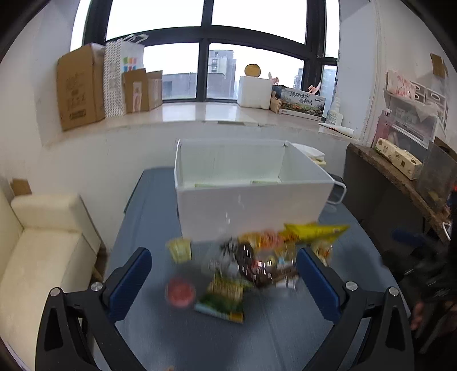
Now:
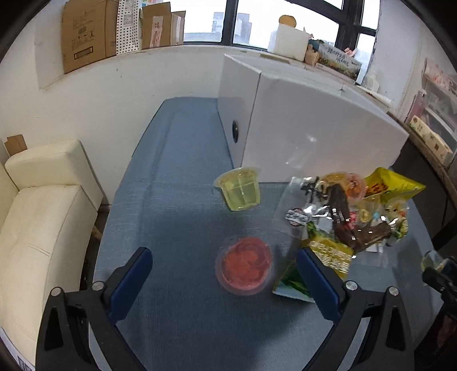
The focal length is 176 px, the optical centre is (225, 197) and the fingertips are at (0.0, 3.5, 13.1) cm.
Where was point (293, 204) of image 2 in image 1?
[213, 258]
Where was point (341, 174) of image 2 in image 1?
[255, 232]
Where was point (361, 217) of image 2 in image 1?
[268, 263]
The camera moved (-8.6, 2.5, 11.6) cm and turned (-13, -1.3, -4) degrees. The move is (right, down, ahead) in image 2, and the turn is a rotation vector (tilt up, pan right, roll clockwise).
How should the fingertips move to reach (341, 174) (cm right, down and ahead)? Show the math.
Match in image 1: (255, 232)
Lens distortion: too large to triangulate
Estimated depth ≈ 17.9 cm
Right of the camera ≈ 14.1 cm
Down from the camera ≈ -2.8 cm
From the fingertips = (right, down, depth) - fingertips = (14.1, -2.8, 17.9) - (0.0, 3.5, 13.1) = (14.1, -6.3, 4.8) cm
Would the fingertips close on that exact spot? no
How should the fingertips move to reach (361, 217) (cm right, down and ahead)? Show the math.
Match in image 1: (268, 263)
Lens distortion: too large to triangulate
Estimated depth ≈ 14.9 cm
Right of the camera ≈ 14.9 cm
Down from the camera ≈ 2.2 cm
From the fingertips = (right, down, depth) - fingertips = (14.9, 2.2, 14.9) - (0.0, 3.5, 13.1) = (14.9, -1.3, 1.8) cm
Would the fingertips close on that exact spot? no
